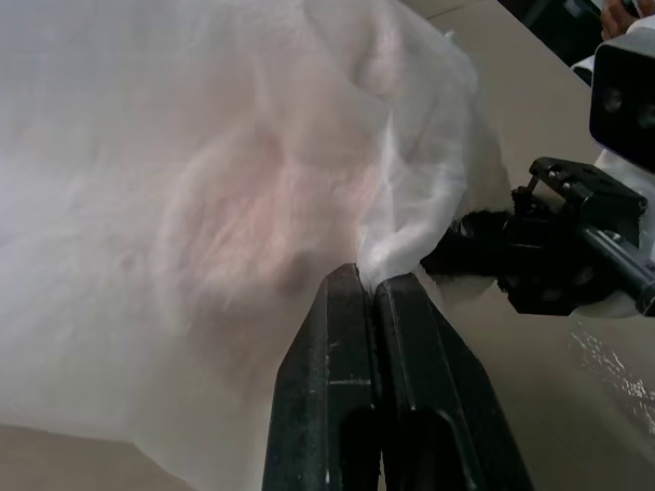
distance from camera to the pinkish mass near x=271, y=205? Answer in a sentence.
The z-distance from the camera to the pinkish mass near x=271, y=205 is 10.6 centimetres.

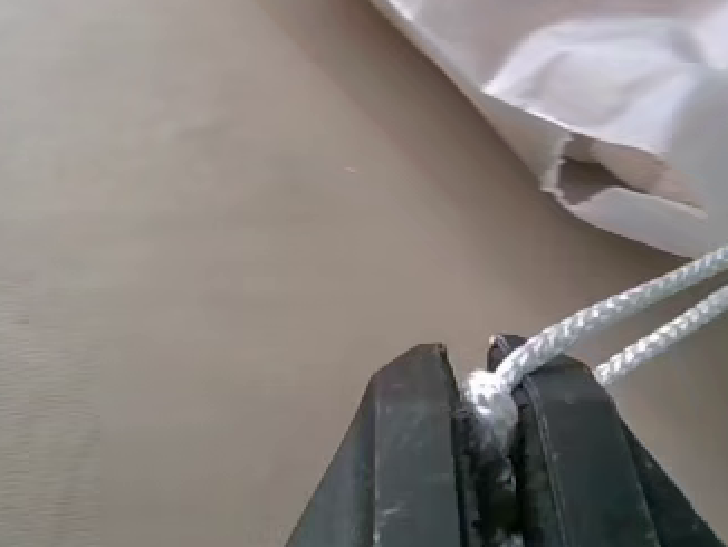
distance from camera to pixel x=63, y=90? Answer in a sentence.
The z-distance from the camera to pixel x=63, y=90 is 15.6 centimetres.

